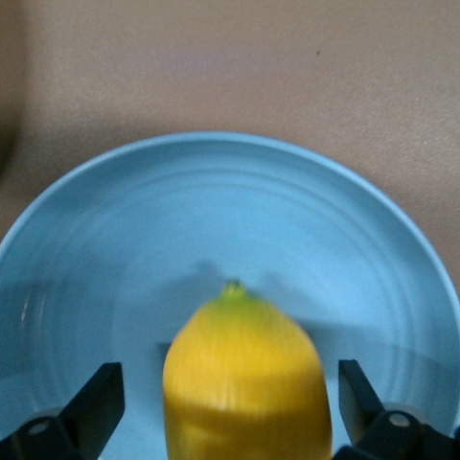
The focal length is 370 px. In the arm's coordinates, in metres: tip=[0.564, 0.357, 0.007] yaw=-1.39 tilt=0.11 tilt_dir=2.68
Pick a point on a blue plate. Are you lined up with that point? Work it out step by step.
Blue plate: pixel (235, 211)
Where the gripper would land: (233, 358)
Offset right in the image ~ 0.005 m
Offset up in the image ~ 0.069 m
Image right, in the arm's axes = (cos(yaw), sin(yaw)) = (cos(-1.39), sin(-1.39)) = (0.180, -0.984)
Image up, in the arm's axes = (-sin(yaw), cos(yaw)) = (0.984, 0.180)
Move = offset right * image right + offset up * image up = 0.005 * (0.180, -0.984) + 0.069 * (0.984, 0.180) = (0.069, 0.008) m
Target = tip + move = (0.564, 0.357) + (0.069, 0.008) = (0.633, 0.365) m
Length of the move = sqrt(0.069**2 + 0.008**2) = 0.069 m
Lined up (within 0.02 m)? 0.069 >= 0.02, so no
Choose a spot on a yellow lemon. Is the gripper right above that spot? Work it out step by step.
Yellow lemon: pixel (242, 374)
Where the gripper would land: (233, 358)
Offset right in the image ~ 0.009 m
Offset up in the image ~ 0.024 m (measured in the arm's xy plane; from this camera angle, the point appears below the landing spot)
Image right, in the arm's axes = (cos(yaw), sin(yaw)) = (cos(-1.39), sin(-1.39)) = (0.180, -0.984)
Image up, in the arm's axes = (-sin(yaw), cos(yaw)) = (0.984, 0.180)
Move = offset right * image right + offset up * image up = 0.009 * (0.180, -0.984) + 0.024 * (0.984, 0.180) = (0.025, -0.005) m
Target = tip + move = (0.564, 0.357) + (0.025, -0.005) = (0.589, 0.352) m
Length of the move = sqrt(0.025**2 + (-0.005)**2) = 0.025 m
Lined up (within 0.02 m)? 0.025 >= 0.02, so no
